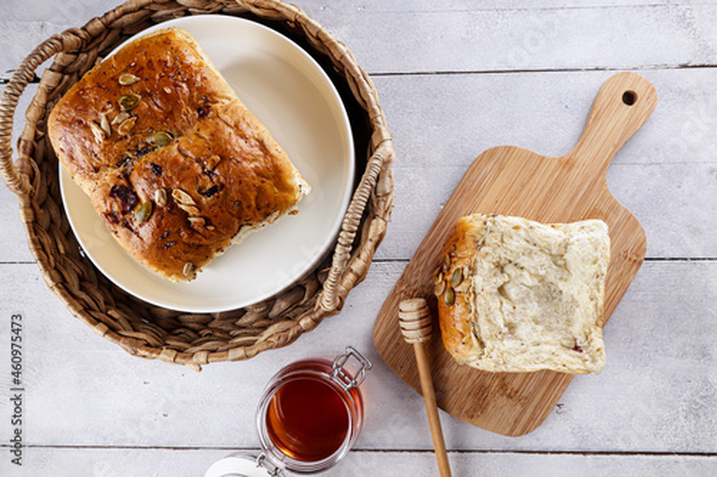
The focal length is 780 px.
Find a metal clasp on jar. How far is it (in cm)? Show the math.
Location: (346, 377)
Edges: (342, 387), (359, 353)
Size in pixels = sqrt((359 - 342)^2 + (387 - 353)^2) = 38 px
Physical size ≈ 3.5 cm
Depth = focal length * physical size / size in pixels = 780 * 3.5 / 38 = 71.8 cm
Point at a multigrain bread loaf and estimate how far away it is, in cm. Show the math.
Location: (172, 155)
Edges: (89, 72), (247, 232)
Size in pixels = sqrt((247 - 89)^2 + (232 - 72)^2) = 225 px
Physical size ≈ 17.5 cm
Depth = focal length * physical size / size in pixels = 780 * 17.5 / 225 = 60.7 cm
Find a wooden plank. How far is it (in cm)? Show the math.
Location: (544, 205)
Edges: (440, 406), (630, 73)
Size in pixels = sqrt((630 - 440)^2 + (406 - 73)^2) = 383 px
Physical size ≈ 34.9 cm
Depth = focal length * physical size / size in pixels = 780 * 34.9 / 383 = 71.1 cm
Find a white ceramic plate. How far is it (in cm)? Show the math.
Location: (301, 139)
Edges: (181, 308), (310, 59)
Size in pixels = sqrt((310 - 181)^2 + (308 - 59)^2) = 280 px
Physical size ≈ 23.9 cm
Depth = focal length * physical size / size in pixels = 780 * 23.9 / 280 = 66.6 cm
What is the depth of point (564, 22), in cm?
72.7
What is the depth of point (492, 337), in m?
0.66
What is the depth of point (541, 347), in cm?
66.3
